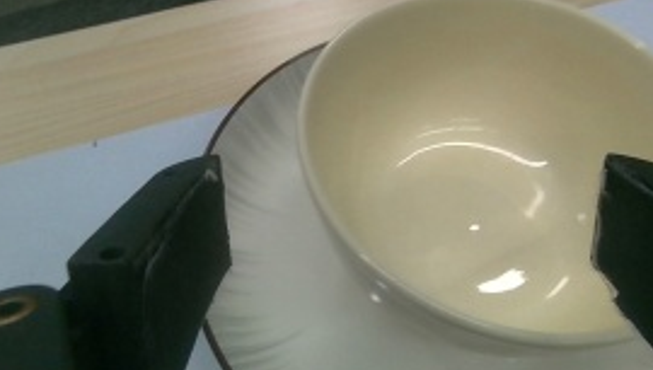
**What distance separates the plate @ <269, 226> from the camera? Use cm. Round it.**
20

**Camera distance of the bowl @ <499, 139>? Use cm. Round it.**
22

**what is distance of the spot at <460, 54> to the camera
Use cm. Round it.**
19

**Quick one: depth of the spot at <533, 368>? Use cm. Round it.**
17

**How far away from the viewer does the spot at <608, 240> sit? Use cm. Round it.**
9

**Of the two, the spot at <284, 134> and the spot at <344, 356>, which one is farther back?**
spot at <284, 134>

